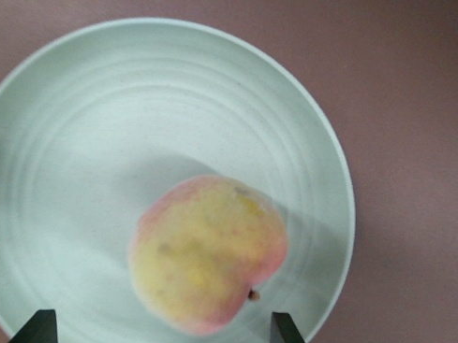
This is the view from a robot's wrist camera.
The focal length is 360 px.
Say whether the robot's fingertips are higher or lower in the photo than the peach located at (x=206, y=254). The robot's fingertips are lower in the photo.
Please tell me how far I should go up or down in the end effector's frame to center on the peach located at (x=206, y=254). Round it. Go 0.03 meters up.
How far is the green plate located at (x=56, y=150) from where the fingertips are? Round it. I'd put it at 0.13 meters.
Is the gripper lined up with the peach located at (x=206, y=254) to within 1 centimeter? No
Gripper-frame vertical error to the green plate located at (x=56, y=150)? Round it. It's 0.08 meters up.
